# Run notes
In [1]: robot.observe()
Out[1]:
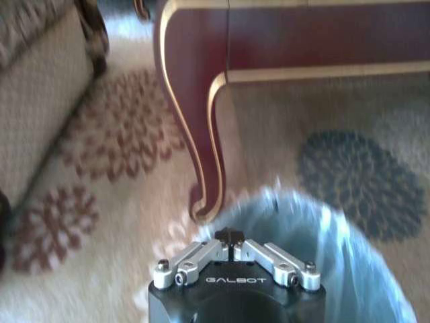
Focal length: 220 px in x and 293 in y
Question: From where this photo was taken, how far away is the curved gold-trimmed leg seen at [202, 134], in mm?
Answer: Around 484mm

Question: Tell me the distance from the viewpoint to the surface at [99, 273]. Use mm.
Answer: Around 577mm

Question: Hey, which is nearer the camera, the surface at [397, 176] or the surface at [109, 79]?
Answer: The surface at [397, 176]

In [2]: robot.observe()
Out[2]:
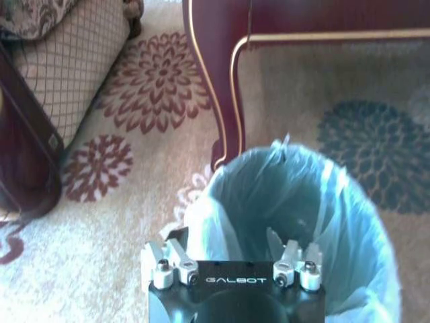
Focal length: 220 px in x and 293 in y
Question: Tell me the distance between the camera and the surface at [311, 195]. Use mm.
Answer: Around 389mm

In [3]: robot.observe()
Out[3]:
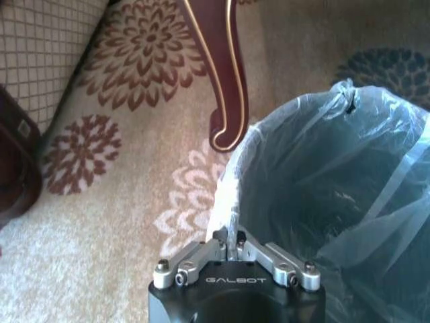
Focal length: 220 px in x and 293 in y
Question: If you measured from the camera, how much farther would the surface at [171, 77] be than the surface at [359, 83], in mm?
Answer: Around 118mm

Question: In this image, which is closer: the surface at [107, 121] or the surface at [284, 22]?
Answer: The surface at [107, 121]

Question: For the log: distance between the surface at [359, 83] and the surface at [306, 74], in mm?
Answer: Around 157mm

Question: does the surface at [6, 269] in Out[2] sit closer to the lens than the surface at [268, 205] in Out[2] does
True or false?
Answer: False

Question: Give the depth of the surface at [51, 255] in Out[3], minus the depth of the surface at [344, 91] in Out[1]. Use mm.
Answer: -484mm

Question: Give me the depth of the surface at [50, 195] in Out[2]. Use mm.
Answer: Around 651mm

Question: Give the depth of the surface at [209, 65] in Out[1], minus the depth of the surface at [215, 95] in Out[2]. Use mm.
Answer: -142mm

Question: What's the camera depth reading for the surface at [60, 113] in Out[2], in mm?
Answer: Around 685mm

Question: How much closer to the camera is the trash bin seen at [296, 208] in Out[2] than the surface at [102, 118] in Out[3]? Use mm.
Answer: 320mm

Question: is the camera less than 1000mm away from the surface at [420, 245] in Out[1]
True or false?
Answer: True

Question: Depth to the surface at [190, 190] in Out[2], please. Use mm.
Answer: Around 704mm

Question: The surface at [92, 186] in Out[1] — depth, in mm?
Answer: Around 744mm

